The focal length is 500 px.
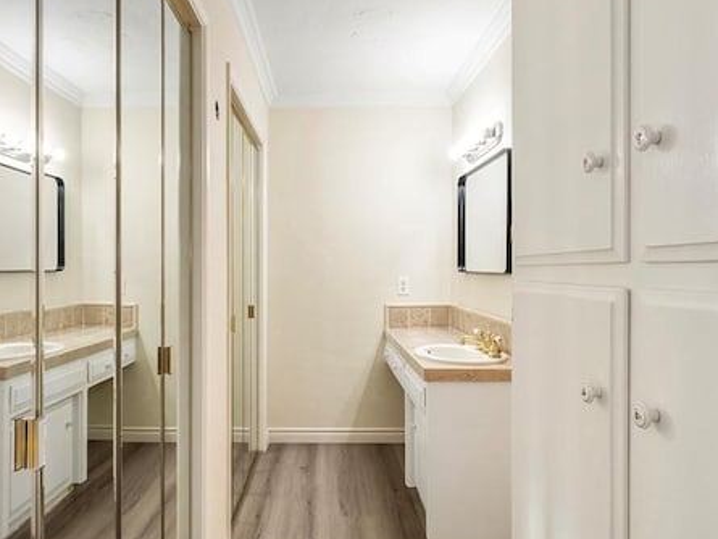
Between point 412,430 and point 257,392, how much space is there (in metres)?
1.17

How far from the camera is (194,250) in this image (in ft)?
5.53

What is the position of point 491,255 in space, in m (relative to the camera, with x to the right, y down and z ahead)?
(0.72, -0.07, 2.83)

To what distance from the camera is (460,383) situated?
7.20 feet

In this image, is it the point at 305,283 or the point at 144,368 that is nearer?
the point at 144,368

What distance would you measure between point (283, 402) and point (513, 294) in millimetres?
2821

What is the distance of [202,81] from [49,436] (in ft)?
4.21

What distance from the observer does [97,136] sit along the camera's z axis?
41.6 inches

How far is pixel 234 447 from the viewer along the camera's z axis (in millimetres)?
2645

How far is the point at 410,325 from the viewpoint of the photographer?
3.65m

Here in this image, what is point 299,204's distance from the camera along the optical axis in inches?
143

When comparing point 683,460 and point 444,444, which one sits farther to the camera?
point 444,444

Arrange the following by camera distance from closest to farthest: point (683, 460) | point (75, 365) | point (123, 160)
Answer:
point (683, 460), point (75, 365), point (123, 160)

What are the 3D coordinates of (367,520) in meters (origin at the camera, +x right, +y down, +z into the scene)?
(0.04, 1.27, 2.52)

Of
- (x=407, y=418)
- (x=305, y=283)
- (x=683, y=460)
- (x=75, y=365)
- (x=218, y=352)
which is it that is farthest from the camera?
(x=305, y=283)

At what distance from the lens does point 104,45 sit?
1.08m

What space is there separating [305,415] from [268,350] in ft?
1.81

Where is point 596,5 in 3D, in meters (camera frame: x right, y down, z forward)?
(0.35, -0.40, 0.79)

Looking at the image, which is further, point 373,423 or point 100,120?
point 373,423

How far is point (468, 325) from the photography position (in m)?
3.22

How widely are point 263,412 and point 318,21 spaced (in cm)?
250

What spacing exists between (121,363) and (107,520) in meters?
0.35

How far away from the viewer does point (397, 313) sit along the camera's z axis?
3.65 metres
